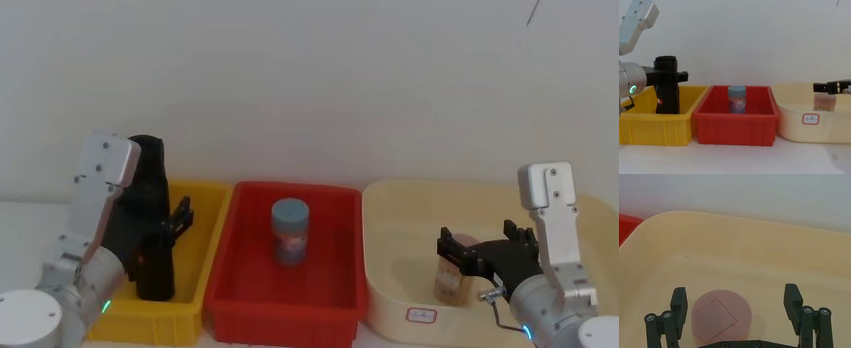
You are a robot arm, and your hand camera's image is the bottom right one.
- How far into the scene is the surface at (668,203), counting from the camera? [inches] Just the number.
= 12.7
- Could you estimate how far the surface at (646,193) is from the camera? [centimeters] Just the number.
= 31.9
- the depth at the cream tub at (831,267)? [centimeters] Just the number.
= 31.0
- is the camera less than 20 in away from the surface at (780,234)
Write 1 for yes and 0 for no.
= 1
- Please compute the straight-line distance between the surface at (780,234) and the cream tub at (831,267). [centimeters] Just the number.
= 8.3
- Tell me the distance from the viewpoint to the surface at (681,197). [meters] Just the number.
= 0.311
